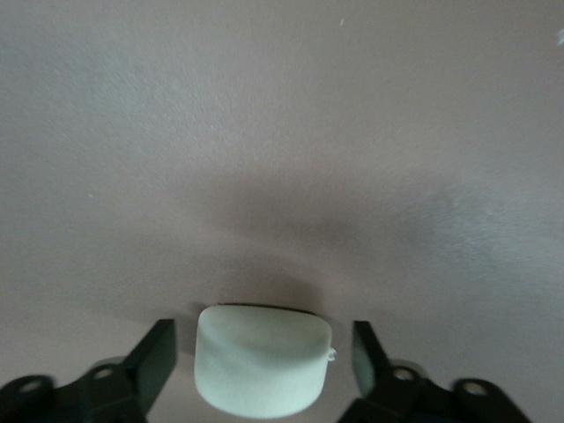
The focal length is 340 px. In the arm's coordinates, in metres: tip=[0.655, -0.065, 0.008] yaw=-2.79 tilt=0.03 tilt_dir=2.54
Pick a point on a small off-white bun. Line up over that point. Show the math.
Small off-white bun: at (263, 359)
Where the gripper would land: (263, 344)
Error right in the picture ≈ 0.001 m
Error up in the picture ≈ 0.006 m, after correcting for the viewing angle (in raw pixels, the point is below the landing spot)
Picture right, in the arm's axes = (cos(yaw), sin(yaw)) = (cos(-2.79), sin(-2.79)) = (-0.939, -0.344)
Picture up, in the arm's axes = (-sin(yaw), cos(yaw)) = (0.344, -0.939)
Move = error right * picture right + error up * picture up = 0.001 * (-0.939, -0.344) + 0.006 * (0.344, -0.939) = (0.001, -0.006) m
New position = tip + move = (0.655, -0.065) + (0.001, -0.006) = (0.656, -0.071) m
Distance to move = sqrt(0.001^2 + (-0.006)^2) = 0.006 m
Lined up to begin with (within 0.02 m)? 0.006 < 0.02, so yes
